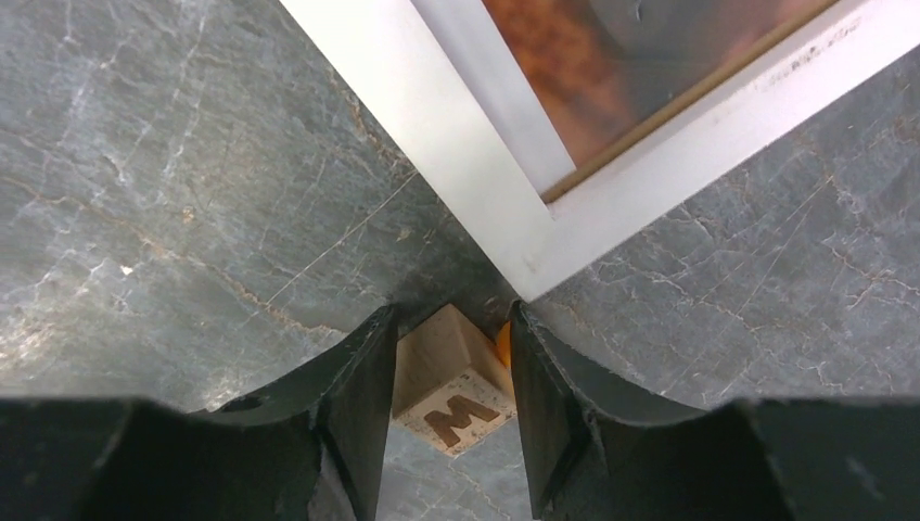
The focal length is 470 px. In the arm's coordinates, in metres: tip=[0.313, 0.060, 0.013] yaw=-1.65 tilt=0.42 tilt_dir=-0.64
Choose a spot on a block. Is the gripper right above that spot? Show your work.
Block: pixel (451, 385)
Going straight down, the gripper lands at: (452, 314)
Offset right in the image ~ -0.005 m
Offset up in the image ~ -0.007 m
Image right, in the arm's axes = (cos(yaw), sin(yaw)) = (cos(-1.65), sin(-1.65)) = (-0.079, -0.997)
Image up, in the arm's axes = (-sin(yaw), cos(yaw)) = (0.997, -0.079)
Move = offset right * image right + offset up * image up = -0.005 * (-0.079, -0.997) + (-0.007) * (0.997, -0.079) = (-0.007, 0.006) m
New position = tip + move = (0.313, 0.060) + (-0.007, 0.006) = (0.306, 0.066) m
Length of the move = sqrt((-0.007)**2 + 0.006**2) = 0.009 m
Lined up (within 0.02 m)? 0.009 < 0.02, so yes
